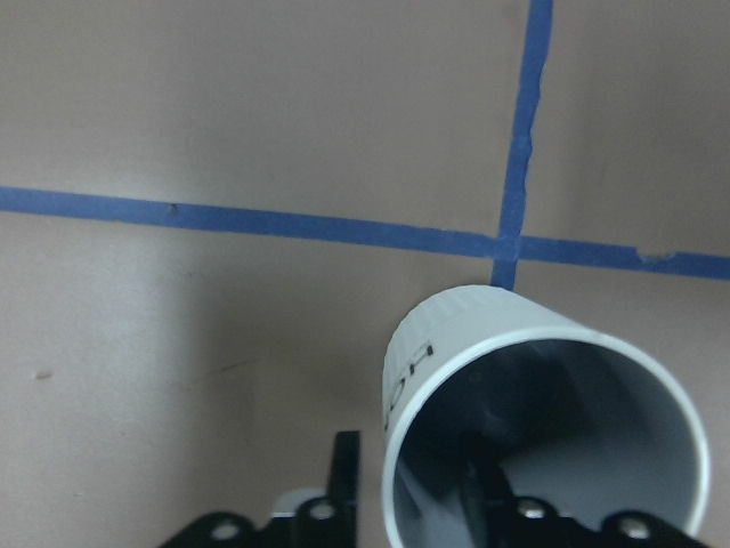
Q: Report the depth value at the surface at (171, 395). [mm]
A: Roughly 226 millimetres
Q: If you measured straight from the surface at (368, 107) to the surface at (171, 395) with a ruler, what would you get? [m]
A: Roughly 0.146 metres
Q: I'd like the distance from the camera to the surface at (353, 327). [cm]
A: Roughly 22.4 centimetres
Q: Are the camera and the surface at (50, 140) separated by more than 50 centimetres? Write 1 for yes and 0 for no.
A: 0
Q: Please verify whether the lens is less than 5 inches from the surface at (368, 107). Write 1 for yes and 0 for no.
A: 0
